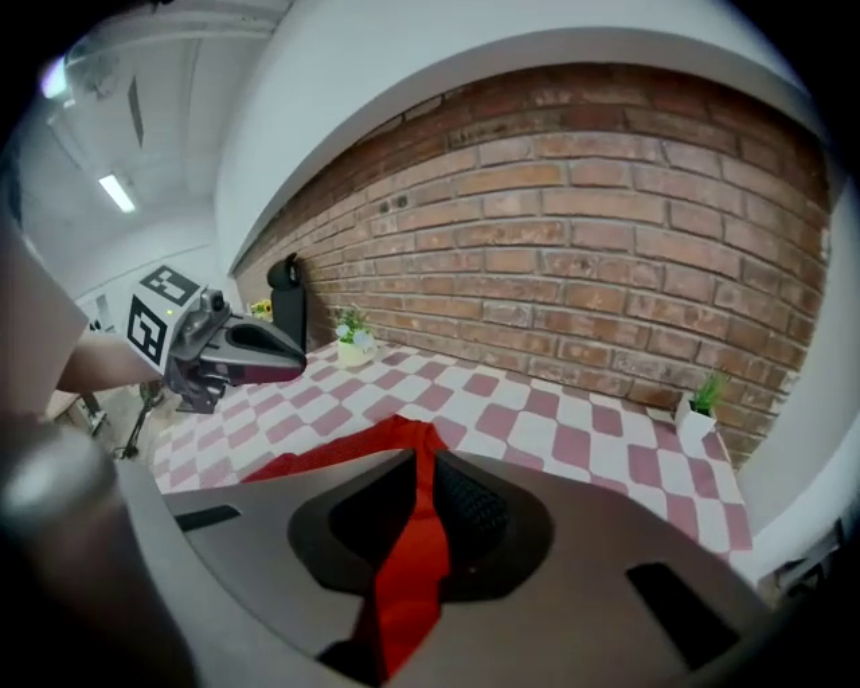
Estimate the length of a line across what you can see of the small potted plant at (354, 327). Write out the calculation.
Actual size ≈ 17.5 cm
Edges: (352, 307), (358, 364)
Apparent size = sqrt((358 - 352)^2 + (364 - 307)^2) = 57 px
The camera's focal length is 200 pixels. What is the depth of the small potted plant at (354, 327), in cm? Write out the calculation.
Distance from the camera = focal length * actual size / apparent size = 200 * 17.5 / 57 = 61.4 cm
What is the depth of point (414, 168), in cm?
41.2
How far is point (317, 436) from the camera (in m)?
0.352
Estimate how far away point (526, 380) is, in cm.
45.0
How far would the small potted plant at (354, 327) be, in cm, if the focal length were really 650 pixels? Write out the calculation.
Distance from the camera = focal length * actual size / apparent size = 650 * 17.5 / 57 = 199.6 cm
